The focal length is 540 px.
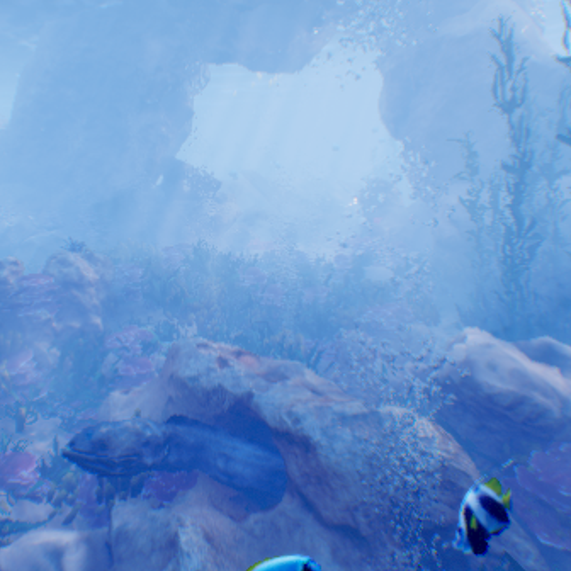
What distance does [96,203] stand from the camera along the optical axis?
84.3 feet

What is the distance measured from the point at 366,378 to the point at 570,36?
51156 mm

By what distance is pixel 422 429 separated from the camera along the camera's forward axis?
786 centimetres

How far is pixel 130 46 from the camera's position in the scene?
78.1 feet

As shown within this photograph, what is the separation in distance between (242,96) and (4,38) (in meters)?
49.1

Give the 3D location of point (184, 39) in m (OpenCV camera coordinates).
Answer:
(-4.70, -11.39, 23.64)

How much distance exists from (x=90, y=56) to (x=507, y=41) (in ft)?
62.8

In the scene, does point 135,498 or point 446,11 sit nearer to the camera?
point 135,498

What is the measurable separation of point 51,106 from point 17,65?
1287cm

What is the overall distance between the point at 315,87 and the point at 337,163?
64.1ft

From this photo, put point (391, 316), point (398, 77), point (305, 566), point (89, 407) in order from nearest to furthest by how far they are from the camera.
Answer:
point (305, 566)
point (89, 407)
point (391, 316)
point (398, 77)

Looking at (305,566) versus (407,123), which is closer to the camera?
(305,566)

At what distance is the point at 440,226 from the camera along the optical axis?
22.2 meters

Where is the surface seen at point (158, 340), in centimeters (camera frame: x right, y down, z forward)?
(-335, 138, 1398)

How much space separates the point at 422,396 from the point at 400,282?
8762mm

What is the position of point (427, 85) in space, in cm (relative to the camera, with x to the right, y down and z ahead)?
(590, -863, 2349)

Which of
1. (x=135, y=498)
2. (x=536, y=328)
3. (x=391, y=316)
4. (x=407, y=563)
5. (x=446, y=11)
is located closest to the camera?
(x=407, y=563)

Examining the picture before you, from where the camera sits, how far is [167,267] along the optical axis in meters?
17.4

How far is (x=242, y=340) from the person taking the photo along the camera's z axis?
1428 centimetres

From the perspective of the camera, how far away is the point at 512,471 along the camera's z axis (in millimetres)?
9454

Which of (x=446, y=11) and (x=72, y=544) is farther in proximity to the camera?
(x=446, y=11)

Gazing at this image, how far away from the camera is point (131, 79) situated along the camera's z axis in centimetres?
2439

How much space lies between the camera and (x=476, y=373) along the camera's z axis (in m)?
9.41
